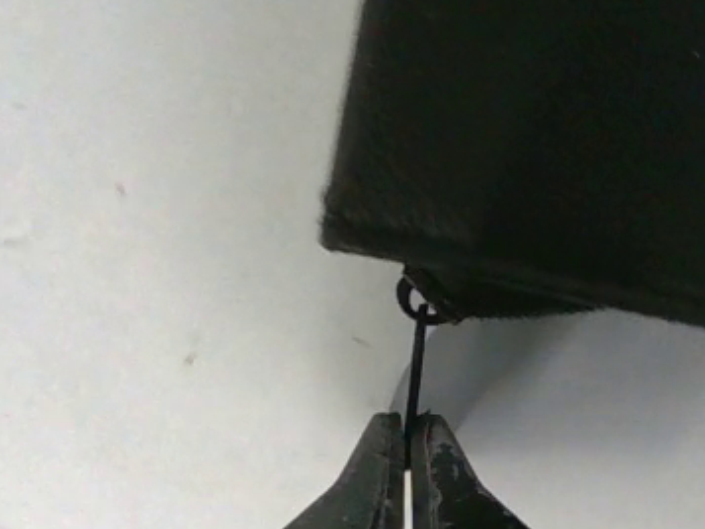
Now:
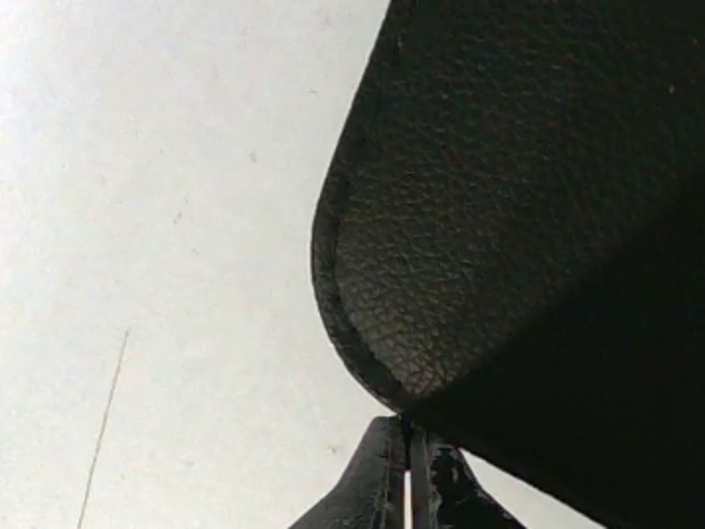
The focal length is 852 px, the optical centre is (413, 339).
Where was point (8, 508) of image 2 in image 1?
out of view
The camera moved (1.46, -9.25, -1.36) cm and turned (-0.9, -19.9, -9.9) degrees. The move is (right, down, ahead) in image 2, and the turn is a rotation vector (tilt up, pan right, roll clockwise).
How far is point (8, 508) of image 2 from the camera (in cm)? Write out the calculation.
Match in image 1: out of view, so can't triangulate
Depth by eye ≈ 21.4 cm
